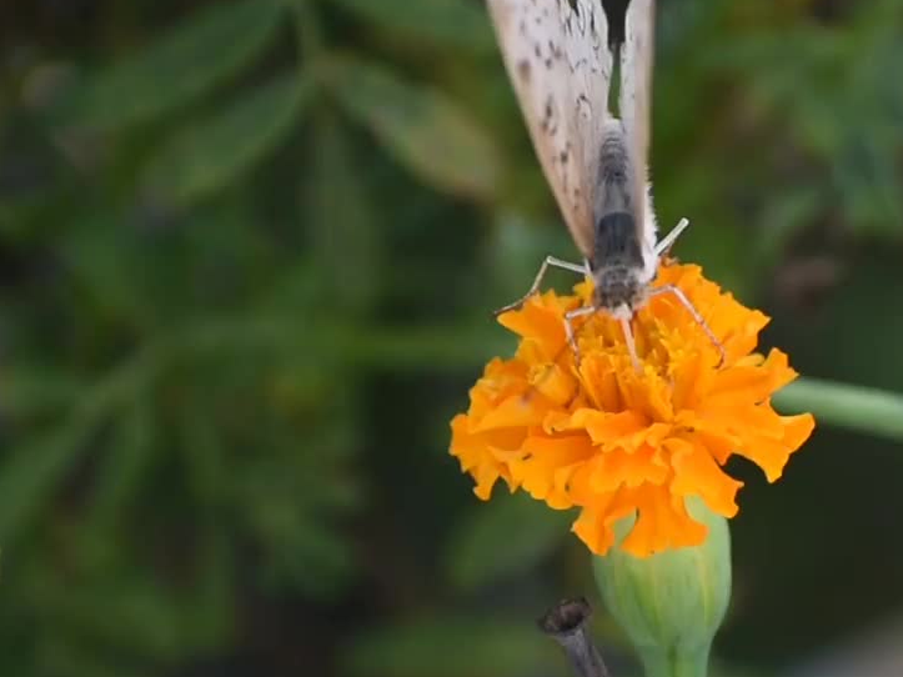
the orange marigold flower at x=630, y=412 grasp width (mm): 42
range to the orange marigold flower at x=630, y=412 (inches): 14
